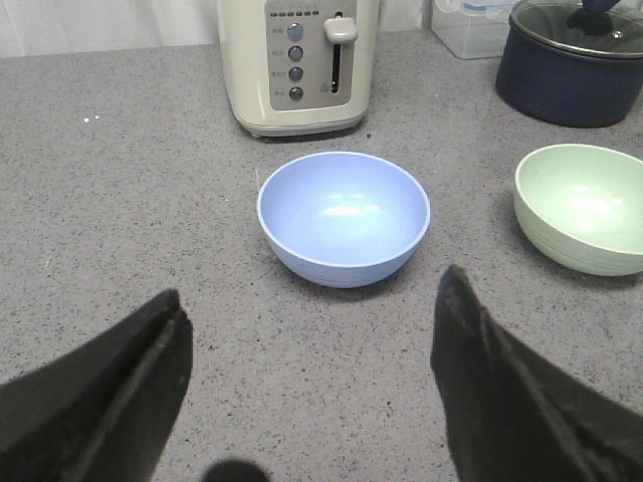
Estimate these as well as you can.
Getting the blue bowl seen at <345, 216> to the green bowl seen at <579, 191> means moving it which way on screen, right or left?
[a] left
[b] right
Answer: [b] right
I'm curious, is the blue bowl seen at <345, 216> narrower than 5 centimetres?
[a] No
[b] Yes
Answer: [a] No
